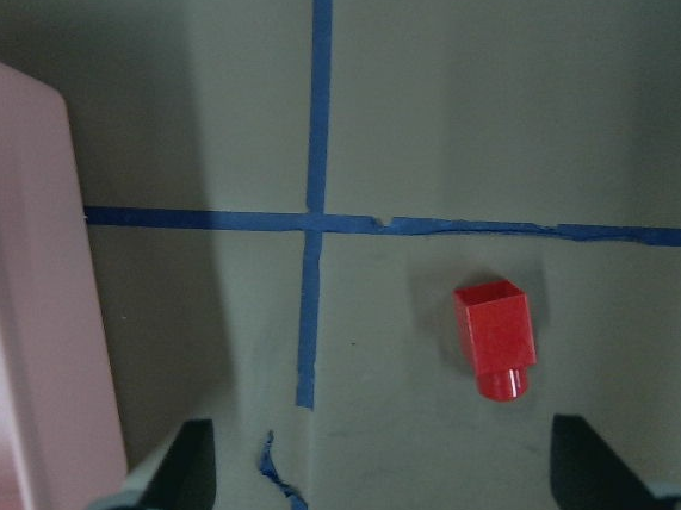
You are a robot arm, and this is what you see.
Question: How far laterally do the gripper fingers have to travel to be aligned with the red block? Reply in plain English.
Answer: The lateral move that lines the hand up with the red block is 0.063m to the right.

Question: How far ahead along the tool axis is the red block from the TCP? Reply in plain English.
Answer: Only counting the approach direction, the red block is forward of the fingertip plane by 0.113m.

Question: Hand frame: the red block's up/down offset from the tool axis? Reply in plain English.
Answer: In the gripper frame, the vertical correction needed to align with the red block is 0.007m up.

